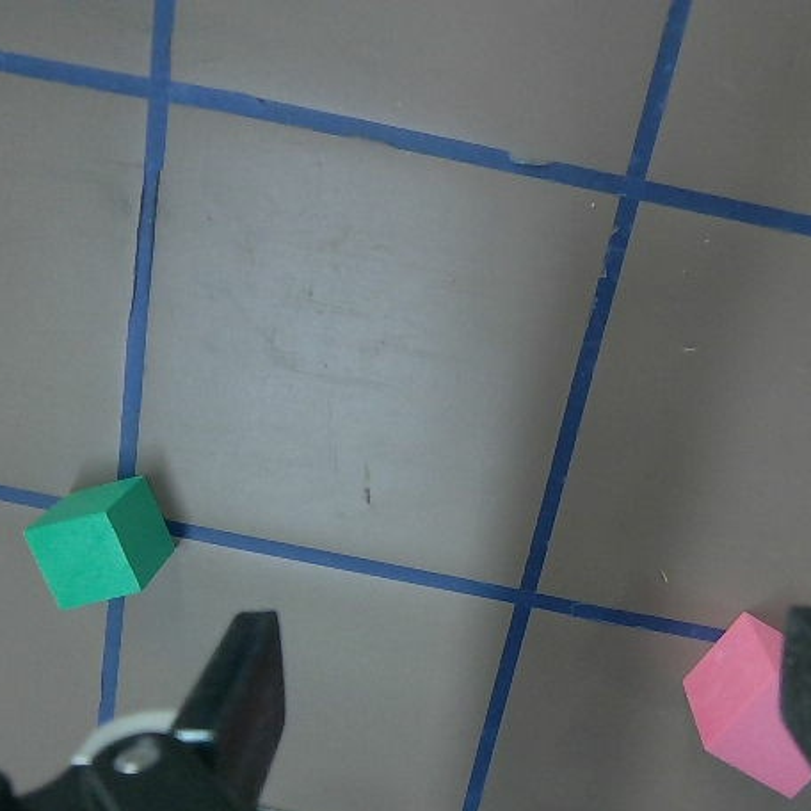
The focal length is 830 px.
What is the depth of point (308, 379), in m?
0.45
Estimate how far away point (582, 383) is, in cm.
44.8
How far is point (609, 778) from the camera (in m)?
0.53
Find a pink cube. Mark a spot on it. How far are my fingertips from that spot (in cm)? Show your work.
Where the fingertips would meet: pixel (529, 626), depth ≈ 15.9 cm
Pink cube: pixel (733, 683), depth ≈ 45.7 cm
Forward = object depth - fingertip depth = 45.7 - 15.9 = 29.8 cm
Right of the fingertips ≈ 13.3 cm
Down from the fingertips ≈ 10.4 cm
Straight-line distance = sqrt(forward^2 + right^2 + down^2) = sqrt(29.8^2 + 13.3^2 + 10.4^2) = 34.3 cm
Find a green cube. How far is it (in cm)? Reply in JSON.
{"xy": [102, 543], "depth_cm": 43.5}
